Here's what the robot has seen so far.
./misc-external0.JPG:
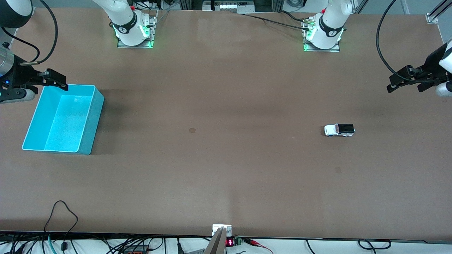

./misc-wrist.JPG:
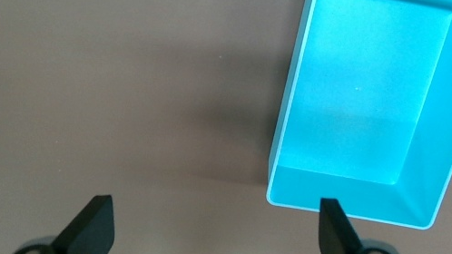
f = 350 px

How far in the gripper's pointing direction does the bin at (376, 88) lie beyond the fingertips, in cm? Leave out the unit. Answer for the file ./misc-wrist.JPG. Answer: 37.8
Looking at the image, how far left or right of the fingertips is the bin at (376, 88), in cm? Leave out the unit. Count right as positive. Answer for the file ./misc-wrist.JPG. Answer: 22.2
